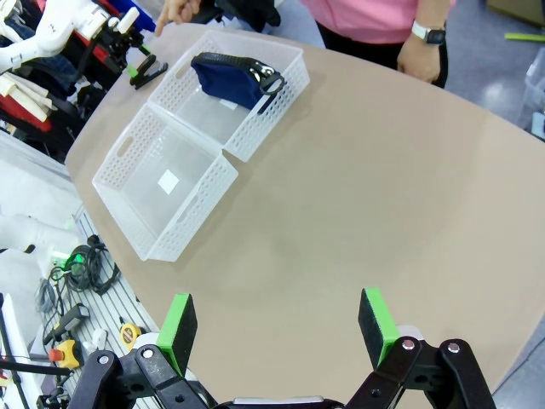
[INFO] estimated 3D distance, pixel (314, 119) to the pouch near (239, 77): 15.0cm.
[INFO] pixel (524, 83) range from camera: 113.8cm.
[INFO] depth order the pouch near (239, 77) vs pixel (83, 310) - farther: Pixel (83, 310).
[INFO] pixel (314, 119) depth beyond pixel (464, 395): 42.9cm.
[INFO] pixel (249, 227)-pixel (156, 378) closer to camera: Pixel (156, 378).
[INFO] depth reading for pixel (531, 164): 32.1cm.
